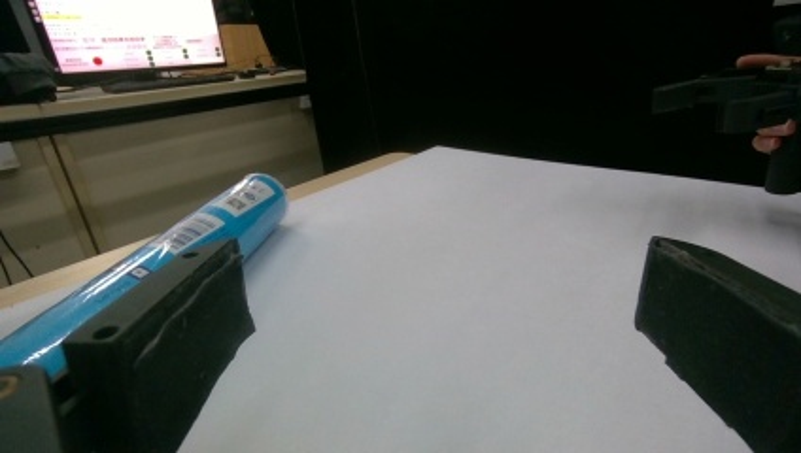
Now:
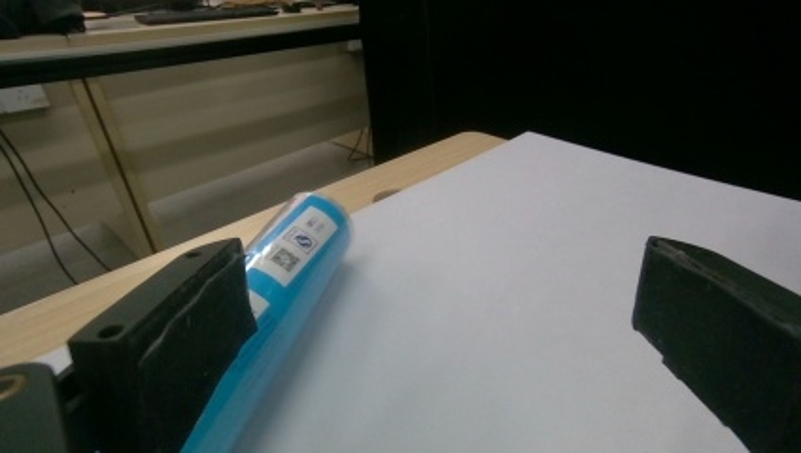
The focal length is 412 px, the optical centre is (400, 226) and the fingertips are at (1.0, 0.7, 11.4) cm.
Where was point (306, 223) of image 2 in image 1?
[252, 187]
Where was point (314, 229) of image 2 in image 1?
[257, 191]
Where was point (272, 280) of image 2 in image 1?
[226, 212]
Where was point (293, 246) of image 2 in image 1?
[242, 198]
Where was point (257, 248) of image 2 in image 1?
[215, 201]
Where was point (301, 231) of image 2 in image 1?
[247, 191]
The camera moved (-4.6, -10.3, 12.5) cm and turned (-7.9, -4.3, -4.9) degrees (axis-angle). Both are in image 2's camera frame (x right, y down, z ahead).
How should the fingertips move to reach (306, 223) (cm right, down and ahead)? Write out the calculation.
Same point in image 1: (252, 187)
Lens distortion: small
With the camera's turn undone = (252, 187) rotated by (7.9, 4.3, 4.9) degrees = (289, 119)
Shift in y = 119 - 223 = -104 px
Pixels from centre = 119 - 226 = -107 px
Depth = (focal length · move down - pixels from centre · move ahead) / shift = (412 · (-10.3) - (-107) · 12.5) / (-104) = (-4243.6 - (-1337.5)) / (-104) = -2906.1 / (-104) = 27.9 cm
Right of the camera = (x - centre x) · depth / focal length = (306 - 400) · 27.9 / 412 = -6.4 cm
Down from the camera = (y - centre y) · depth / focal length = (223 - 226) · 27.9 / 412 = -0.2 cm
From the fingertips = (right, down, depth) - fingertips = (-6.4, -0.2, 27.9) - (1.0, 0.7, 11.4) = (-7.4, -0.9, 16.5) cm
Between the fingers? no
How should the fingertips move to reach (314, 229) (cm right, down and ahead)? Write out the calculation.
Same point in image 1: (257, 191)
Lens distortion: small
With the camera's turn undone = (257, 191) rotated by (7.9, 4.3, 4.9) degrees = (294, 123)
Shift in y = 123 - 229 = -106 px
Pixels from centre = 123 - 226 = -103 px
Depth = (focal length · move down - pixels from centre · move ahead) / shift = (412 · (-10.3) - (-103) · 12.5) / (-106) = (-4243.6 - (-1287.5)) / (-106) = -2956.1 / (-106) = 27.9 cm
Right of the camera = (x - centre x) · depth / focal length = (314 - 400) · 27.9 / 412 = -5.8 cm
Down from the camera = (y - centre y) · depth / focal length = (229 - 226) · 27.9 / 412 = 0.2 cm
From the fingertips = (right, down, depth) - fingertips = (-5.8, 0.2, 27.9) - (1.0, 0.7, 11.4) = (-6.8, -0.5, 16.5) cm
Between the fingers? no
